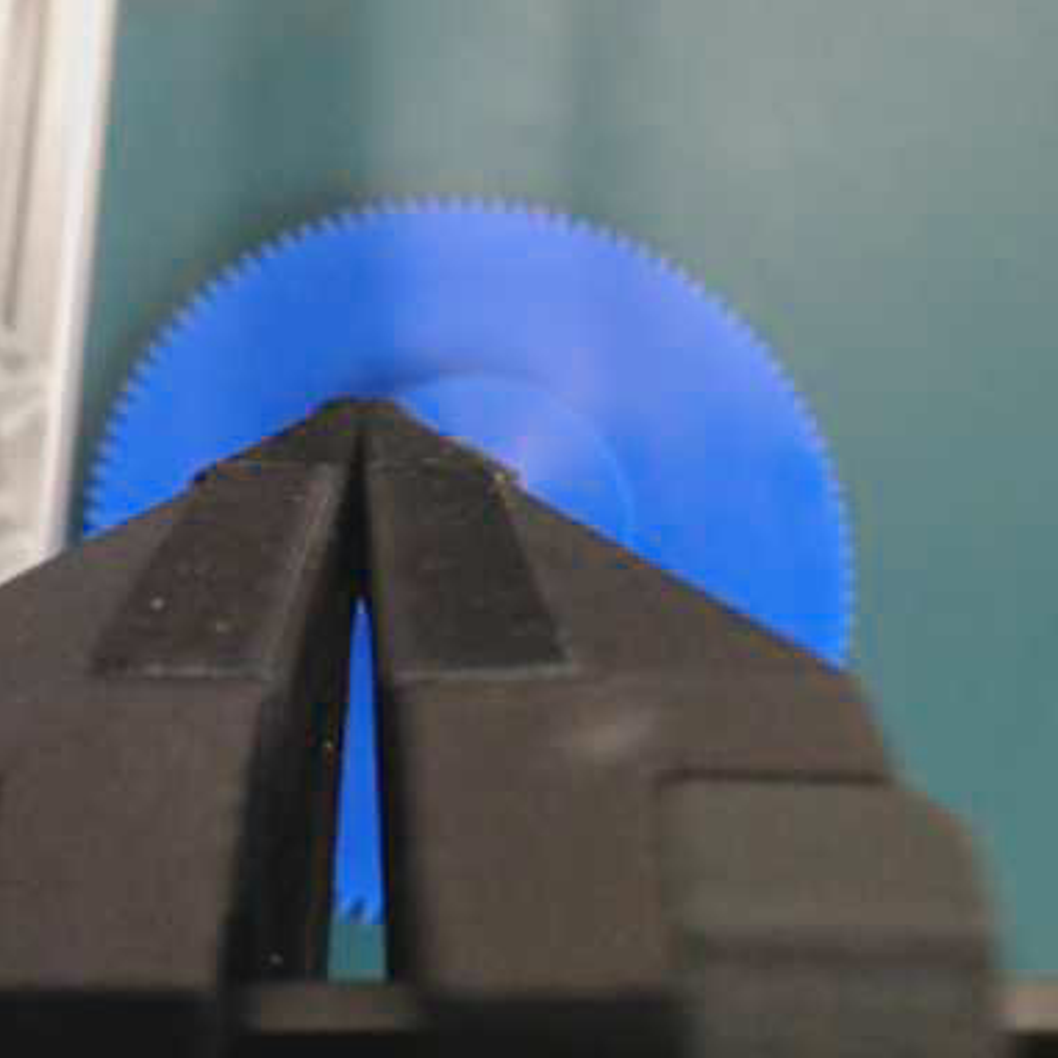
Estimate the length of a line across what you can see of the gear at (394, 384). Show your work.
True size ≈ 14.0 cm
Edges: (157, 343), (827, 460)
Size in pixels = √((827 - 157)² + (460 - 343)²) = 680 px
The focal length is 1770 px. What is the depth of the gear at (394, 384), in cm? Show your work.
Distance = focal length × true size / size in pixels = 1770 × 14.0 / 680 = 36.4 cm
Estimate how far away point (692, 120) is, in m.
0.405
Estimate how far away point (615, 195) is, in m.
0.394
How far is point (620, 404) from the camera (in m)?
0.370
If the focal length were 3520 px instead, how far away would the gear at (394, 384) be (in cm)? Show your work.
Distance = focal length × true size / size in pixels = 3520 × 14.0 / 680 = 72.5 cm
